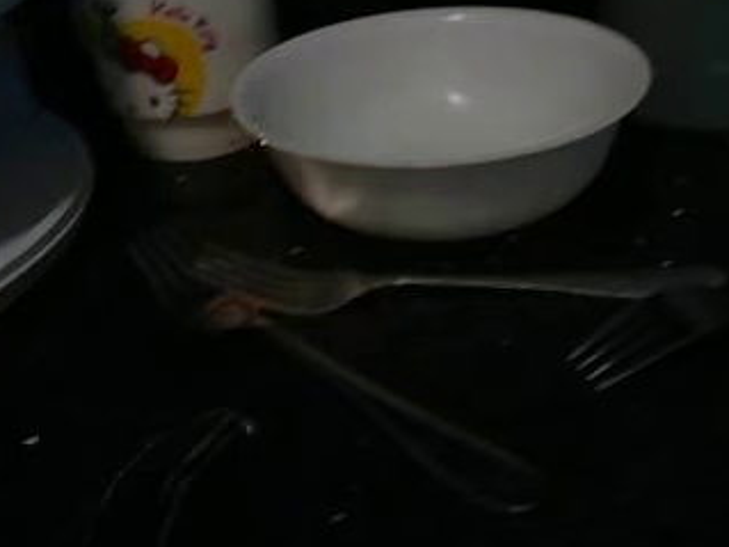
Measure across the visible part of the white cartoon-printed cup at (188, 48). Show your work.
Physical size ≈ 7.5 cm
Edge pixels: (95, 61), (274, 38)
Size in pixels = √((274 - 95)² + (61 - 38)²) = 180 px
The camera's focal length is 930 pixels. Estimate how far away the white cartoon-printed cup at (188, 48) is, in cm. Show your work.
Depth = focal length × physical size / size in pixels = 930 × 7.5 / 180 = 38.8 cm
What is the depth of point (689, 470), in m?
0.245
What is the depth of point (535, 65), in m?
0.392
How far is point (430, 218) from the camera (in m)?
0.312
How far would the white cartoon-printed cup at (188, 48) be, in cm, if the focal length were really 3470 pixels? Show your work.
Depth = focal length × physical size / size in pixels = 3470 × 7.5 / 180 = 144.6 cm
